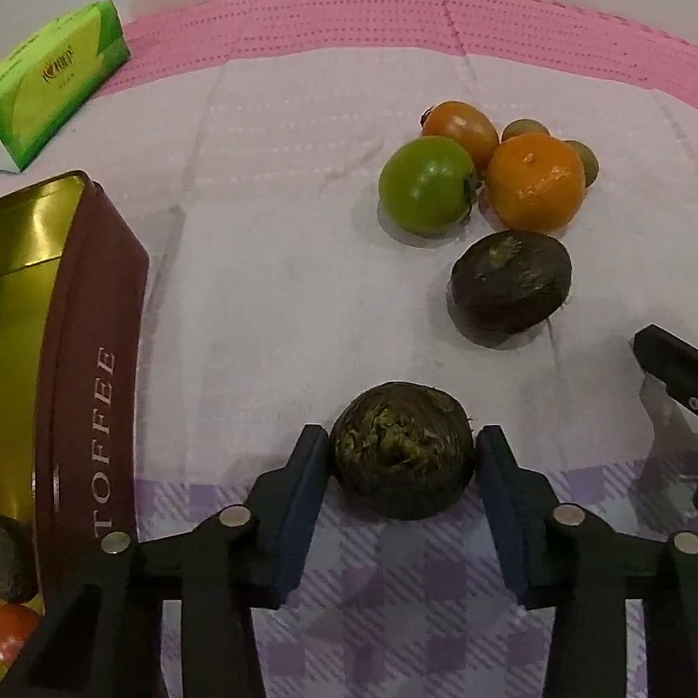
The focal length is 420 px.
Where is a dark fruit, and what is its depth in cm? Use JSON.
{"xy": [401, 442], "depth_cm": 10.2}
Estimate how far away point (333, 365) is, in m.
0.14
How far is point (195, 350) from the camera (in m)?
0.13
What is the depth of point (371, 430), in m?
0.10
